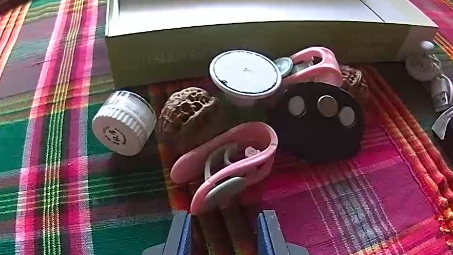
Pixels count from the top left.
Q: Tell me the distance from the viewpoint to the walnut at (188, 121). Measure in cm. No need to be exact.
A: 13cm
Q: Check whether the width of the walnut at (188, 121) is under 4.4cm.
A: yes
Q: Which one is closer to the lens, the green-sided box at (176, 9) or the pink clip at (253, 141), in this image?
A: the pink clip
